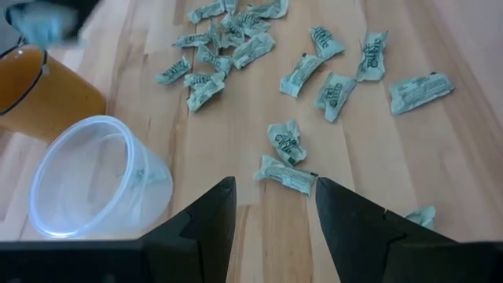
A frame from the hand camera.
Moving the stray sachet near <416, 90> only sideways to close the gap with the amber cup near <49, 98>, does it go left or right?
Left.
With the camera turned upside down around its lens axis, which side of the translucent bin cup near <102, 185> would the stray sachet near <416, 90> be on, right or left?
Left.
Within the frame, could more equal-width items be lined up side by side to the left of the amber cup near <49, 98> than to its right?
No.
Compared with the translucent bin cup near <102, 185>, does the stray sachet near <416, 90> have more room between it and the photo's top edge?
No.
